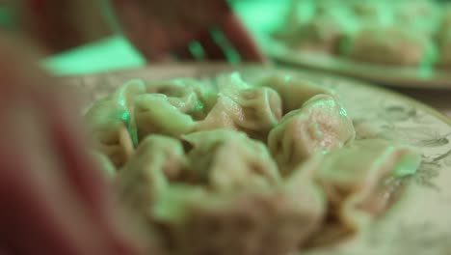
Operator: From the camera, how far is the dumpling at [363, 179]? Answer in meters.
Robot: ~0.294 meters
